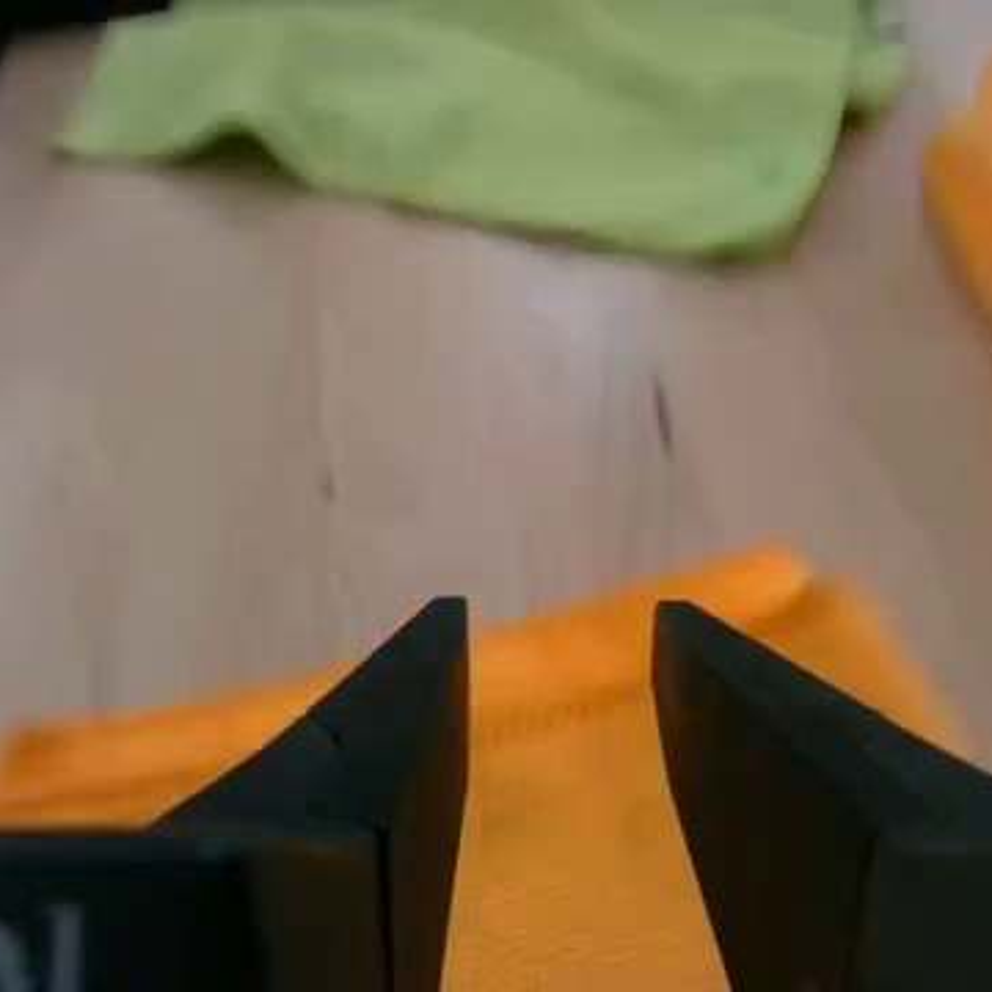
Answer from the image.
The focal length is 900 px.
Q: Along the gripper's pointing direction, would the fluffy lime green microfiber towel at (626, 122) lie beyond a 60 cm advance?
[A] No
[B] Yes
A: [A]
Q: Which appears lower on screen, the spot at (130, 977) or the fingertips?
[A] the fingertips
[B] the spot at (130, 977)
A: [B]
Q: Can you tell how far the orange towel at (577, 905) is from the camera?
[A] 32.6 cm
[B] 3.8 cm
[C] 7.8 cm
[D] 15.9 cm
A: [D]
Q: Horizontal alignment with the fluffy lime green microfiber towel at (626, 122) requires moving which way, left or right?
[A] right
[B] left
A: [A]
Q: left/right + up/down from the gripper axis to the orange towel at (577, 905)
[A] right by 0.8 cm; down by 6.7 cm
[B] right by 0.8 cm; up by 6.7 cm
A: [A]
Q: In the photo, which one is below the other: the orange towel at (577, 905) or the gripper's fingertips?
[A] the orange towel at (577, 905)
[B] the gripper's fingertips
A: [A]
